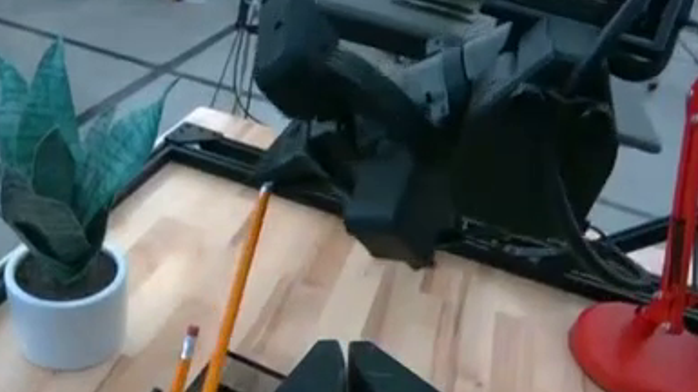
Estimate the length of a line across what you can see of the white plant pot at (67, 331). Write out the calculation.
True size ≈ 8.7 cm
Edges: (12, 309), (126, 306)
Apparent size = √((126 − 12)² + (309 − 306)²) = 114 px
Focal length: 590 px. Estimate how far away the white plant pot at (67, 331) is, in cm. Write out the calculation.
Depth = focal length × true size ÷ apparent size = 590 × 8.7 ÷ 114 = 45.0 cm
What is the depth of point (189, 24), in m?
3.931
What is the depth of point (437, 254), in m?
0.714
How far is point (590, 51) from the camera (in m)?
0.217
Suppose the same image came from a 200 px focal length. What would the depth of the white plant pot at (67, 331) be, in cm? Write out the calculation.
Depth = focal length × true size ÷ apparent size = 200 × 8.7 ÷ 114 = 15.3 cm
